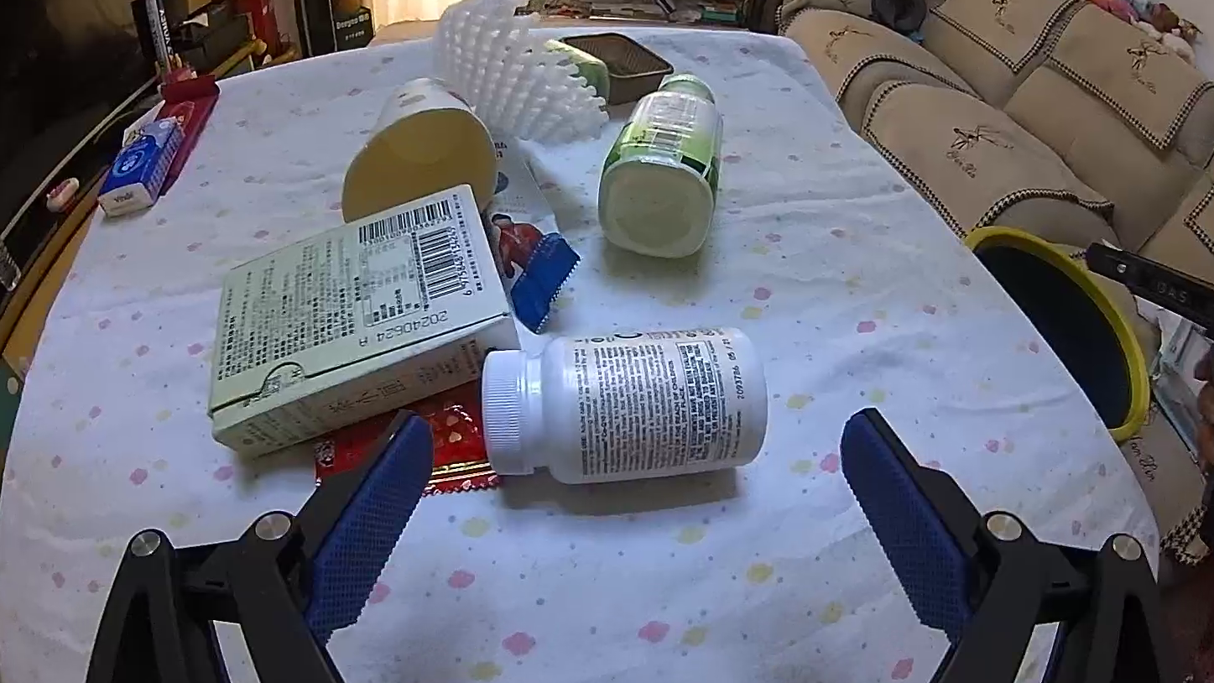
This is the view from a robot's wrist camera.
Longest visible extent of the pill bottle at <647, 405>? -> About 82 millimeters, I think.
Tell me how far into the scene the pill bottle at <647, 405> sits, measured from the camera. -> It's 141 millimeters away.
Planning a pinch grasp: is the pill bottle at <647, 405> narrower than the 80 millimeters finger gap? -> yes
What's the range from the camera to the white cloth? -> Its depth is about 128 millimeters.
how far is the white cloth at <712, 643> from the pill bottle at <647, 405> in real life -> Approximately 80 millimeters.
